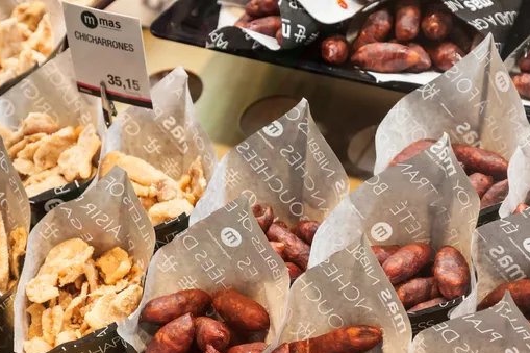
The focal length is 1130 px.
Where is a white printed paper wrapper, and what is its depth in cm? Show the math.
Location: (408, 216)
Opposite edges: (312, 245), (475, 195)
Apparent span = √((475 - 312)² + (245 - 195)²) = 170 px
Real span ≈ 12.2 cm
Distance = focal length × real span / apparent span = 1130 × 12.2 / 170 = 81.1 cm
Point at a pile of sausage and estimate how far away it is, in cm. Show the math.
Location: (202, 331)
Opposite edges: (147, 344), (269, 322)
Apparent span = √((269 - 147)² + (344 - 322)²) = 124 px
Real span ≈ 8.2 cm
Distance = focal length × real span / apparent span = 1130 × 8.2 / 124 = 74.7 cm
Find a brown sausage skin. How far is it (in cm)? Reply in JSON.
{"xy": [335, 345], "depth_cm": 73.7}
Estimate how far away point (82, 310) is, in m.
0.791
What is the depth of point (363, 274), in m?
0.730
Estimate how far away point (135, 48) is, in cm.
84.3
